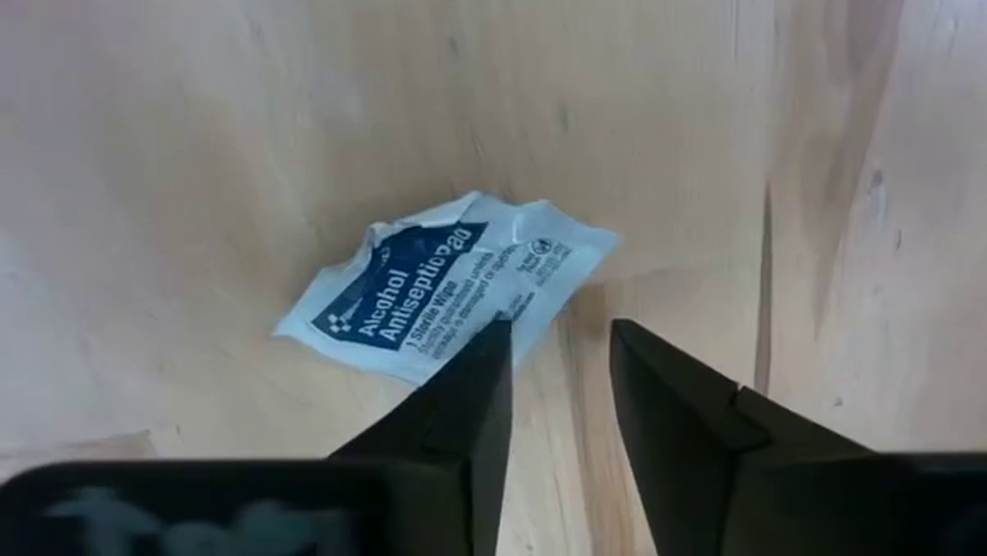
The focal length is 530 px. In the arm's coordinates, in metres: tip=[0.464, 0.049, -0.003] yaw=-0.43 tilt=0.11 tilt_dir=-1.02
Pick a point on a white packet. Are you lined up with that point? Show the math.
White packet: pixel (482, 259)
Spot straight below the gripper: (570, 336)
Gap right in the picture ≈ -0.018 m
Gap up in the picture ≈ 0.020 m
Picture right, in the arm's axes = (cos(yaw), sin(yaw)) = (cos(-0.43), sin(-0.43)) = (0.909, -0.417)
Picture up, in the arm's axes = (-sin(yaw), cos(yaw)) = (0.417, 0.909)
Move = gap right × picture right + gap up × picture up = -0.018 × (0.909, -0.417) + 0.020 × (0.417, 0.909) = (-0.008, 0.026) m
Target = tip + move = (0.464, 0.049) + (-0.008, 0.026) = (0.456, 0.075) m
Length of the move = √((-0.008)² + 0.026²) = 0.027 m
Lined up (within 0.02 m)? 0.027 ≥ 0.02, so no
